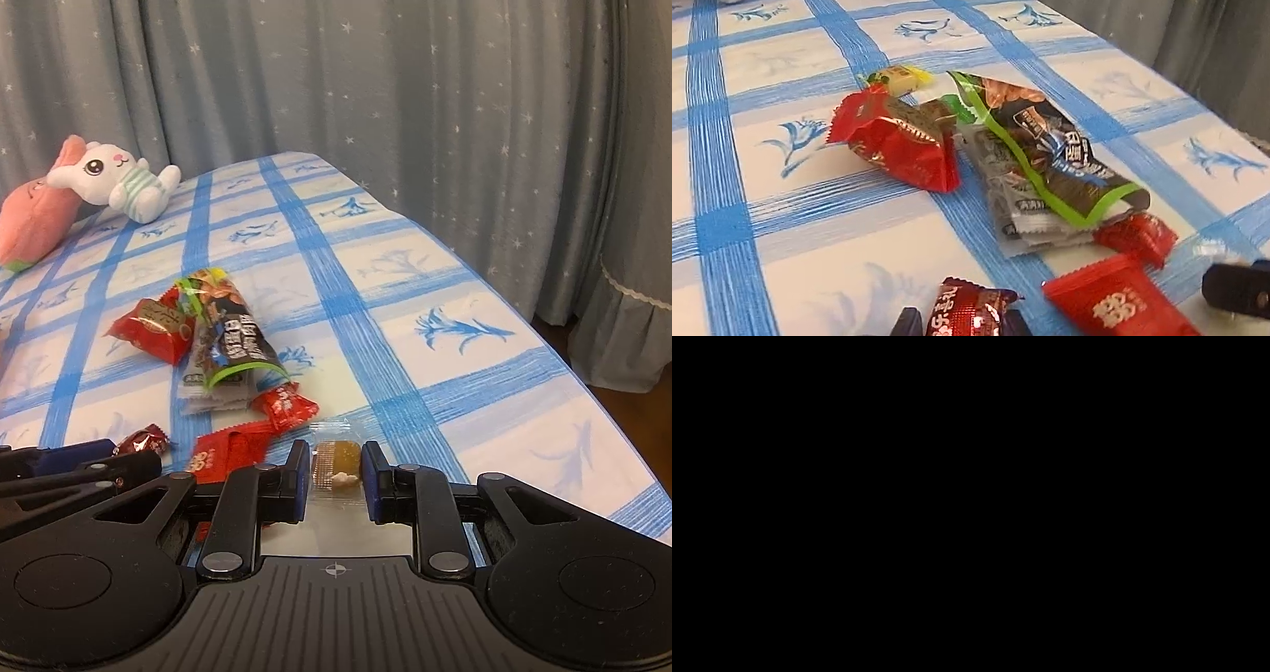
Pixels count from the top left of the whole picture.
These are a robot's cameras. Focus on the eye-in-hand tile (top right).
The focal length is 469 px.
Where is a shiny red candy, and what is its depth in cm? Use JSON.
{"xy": [968, 333], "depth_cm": 14.6}
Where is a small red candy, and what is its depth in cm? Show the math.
Position in the image: (1139, 236)
Endpoints: (1126, 253), (1147, 213)
Size in the image = √((1147 − 1126)² + (253 − 213)²) = 45 px
Real size ≈ 2.0 cm
Depth = focal length × real size ÷ size in the image = 469 × 2.0 ÷ 45 = 20.8 cm
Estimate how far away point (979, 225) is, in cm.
21.9
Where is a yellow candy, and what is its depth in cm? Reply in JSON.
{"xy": [901, 77], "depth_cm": 29.6}
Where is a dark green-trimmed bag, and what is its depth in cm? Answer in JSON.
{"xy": [1039, 148], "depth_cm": 20.9}
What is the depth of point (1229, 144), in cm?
29.7
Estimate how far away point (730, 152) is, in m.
0.239
